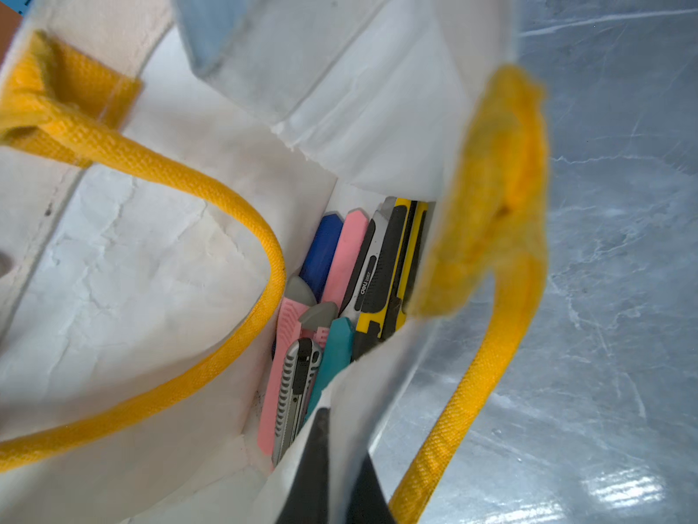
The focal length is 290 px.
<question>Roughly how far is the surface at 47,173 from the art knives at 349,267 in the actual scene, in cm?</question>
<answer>14.3 centimetres</answer>
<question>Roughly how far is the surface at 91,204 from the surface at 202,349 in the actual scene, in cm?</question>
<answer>9.9 centimetres</answer>
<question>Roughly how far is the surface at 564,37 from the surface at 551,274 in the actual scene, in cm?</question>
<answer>18.9 centimetres</answer>
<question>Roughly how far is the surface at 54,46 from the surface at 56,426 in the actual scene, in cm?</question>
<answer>13.9 centimetres</answer>
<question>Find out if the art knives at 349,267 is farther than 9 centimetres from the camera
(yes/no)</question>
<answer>yes</answer>
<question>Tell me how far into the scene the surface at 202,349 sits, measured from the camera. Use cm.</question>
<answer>16.8 centimetres</answer>
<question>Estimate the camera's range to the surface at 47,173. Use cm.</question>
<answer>8.2 centimetres</answer>
